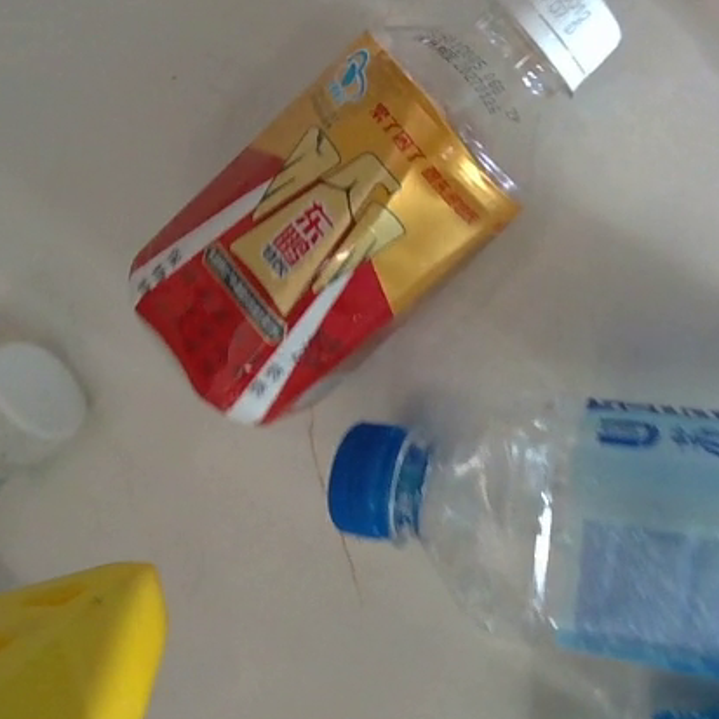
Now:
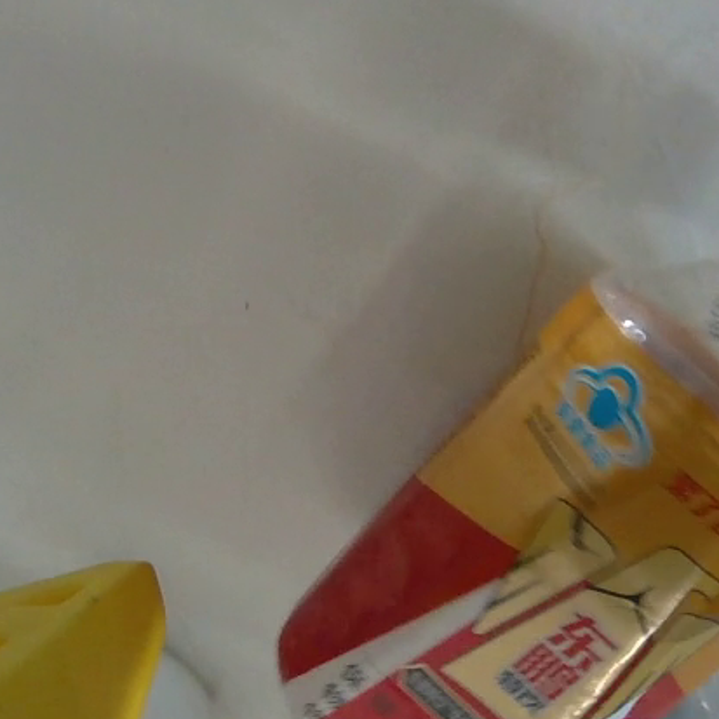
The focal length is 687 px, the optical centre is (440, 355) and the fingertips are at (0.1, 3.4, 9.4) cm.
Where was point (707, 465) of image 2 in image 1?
[392, 97]
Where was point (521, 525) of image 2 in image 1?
[289, 145]
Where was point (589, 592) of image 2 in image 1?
[321, 186]
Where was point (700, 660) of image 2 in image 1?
[392, 259]
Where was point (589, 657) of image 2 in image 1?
[317, 232]
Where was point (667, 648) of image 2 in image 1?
[364, 229]
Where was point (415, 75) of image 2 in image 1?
out of view
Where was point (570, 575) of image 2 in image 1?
[312, 174]
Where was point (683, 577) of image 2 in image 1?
[374, 173]
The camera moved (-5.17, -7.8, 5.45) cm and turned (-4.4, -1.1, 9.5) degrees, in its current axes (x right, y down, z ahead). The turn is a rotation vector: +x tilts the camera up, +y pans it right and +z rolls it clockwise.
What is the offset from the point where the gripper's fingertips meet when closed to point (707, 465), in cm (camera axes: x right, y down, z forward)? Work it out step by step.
Same point in image 1: (392, 97)
Lens distortion: small
Without the rotation = (392, 97) rotated by (4.4, 1.1, -9.5) degrees = (356, 47)
Parallax in y = 47 - 465 = -418 px
Pixels from centre = 47 - 355 = -308 px
Depth = (focal length × move down - pixels from centre × move ahead) / parallax = (687 × (-7.8) - (-308) × 5.45) / (-418) = (-5358.6 - (-1678.6)) / (-418) = -3680 / (-418) = 8.8 cm
Right of the camera = (x - centre x) × depth / focal length = (707 - 440) × 8.8 / 687 = 3.4 cm
Down from the camera = (y - centre y) × depth / focal length = (465 - 355) × 8.8 / 687 = 1.4 cm
From the fingertips = (right, down, depth) - fingertips = (3.4, 1.4, 8.8) - (0.1, 3.4, 9.4) = (3.3, -2.0, -0.6) cm
Between the fingers? no
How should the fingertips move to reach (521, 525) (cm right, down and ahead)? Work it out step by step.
Same point in image 1: (289, 145)
Lens distortion: small
Without the rotation = (289, 145) rotated by (4.4, 1.1, -9.5) degrees = (261, 115)
Parallax in y = 115 - 525 = -410 px
Pixels from centre = 115 - 355 = -240 px
Depth = (focal length × move down - pixels from centre × move ahead) / parallax = (687 × (-7.8) - (-240) × 5.45) / (-410) = (-5358.6 - (-1308)) / (-410) = -4050.6 / (-410) = 9.9 cm
Right of the camera = (x - centre x) × depth / focal length = (521 - 440) × 9.9 / 687 = 1.2 cm
Down from the camera = (y - centre y) × depth / focal length = (525 - 355) × 9.9 / 687 = 2.4 cm
From the fingertips = (right, down, depth) - fingertips = (1.2, 2.4, 9.9) - (0.1, 3.4, 9.4) = (1.1, -1.0, 0.5) cm
Between the fingers? maybe
